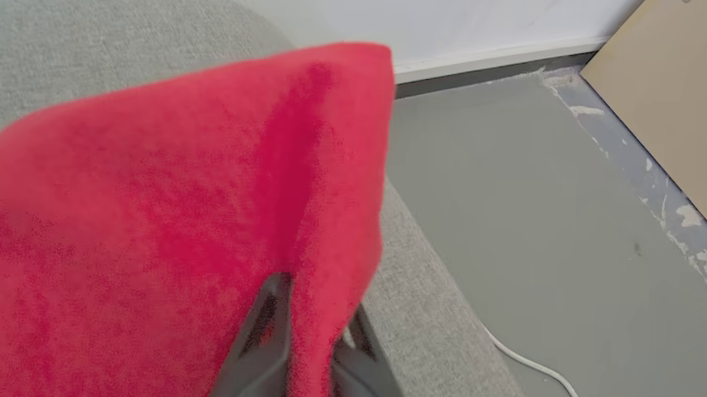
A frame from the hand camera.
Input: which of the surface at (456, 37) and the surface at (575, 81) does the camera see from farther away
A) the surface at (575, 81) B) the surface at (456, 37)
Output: A)
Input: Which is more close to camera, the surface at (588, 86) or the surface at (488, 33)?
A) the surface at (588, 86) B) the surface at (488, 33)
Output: B)
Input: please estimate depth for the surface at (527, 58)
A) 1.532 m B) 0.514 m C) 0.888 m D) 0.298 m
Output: C)
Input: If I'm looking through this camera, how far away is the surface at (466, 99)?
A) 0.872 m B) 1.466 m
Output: A)
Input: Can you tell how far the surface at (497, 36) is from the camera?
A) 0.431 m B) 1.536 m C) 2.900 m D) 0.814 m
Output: D)
